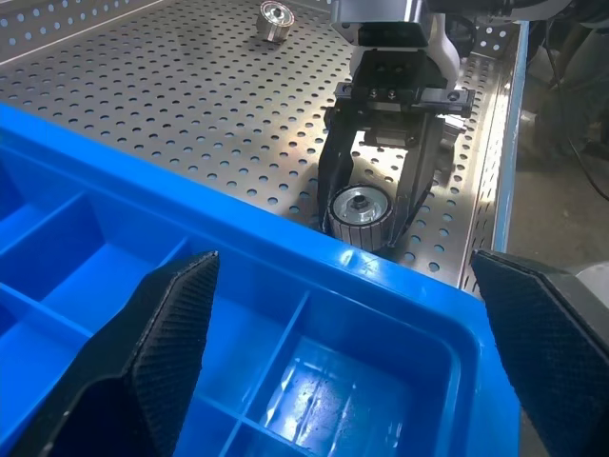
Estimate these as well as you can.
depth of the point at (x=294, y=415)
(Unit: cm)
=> Estimated at 14.6 centimetres.
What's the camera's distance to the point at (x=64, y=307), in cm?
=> Estimated at 16.3 centimetres.
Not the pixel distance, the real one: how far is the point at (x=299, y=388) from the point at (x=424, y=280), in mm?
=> Straight line: 68 millimetres.
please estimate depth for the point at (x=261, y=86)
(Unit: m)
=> Around 0.335 metres.
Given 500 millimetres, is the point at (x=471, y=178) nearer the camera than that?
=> yes
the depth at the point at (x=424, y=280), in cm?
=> Close to 12.9 centimetres.
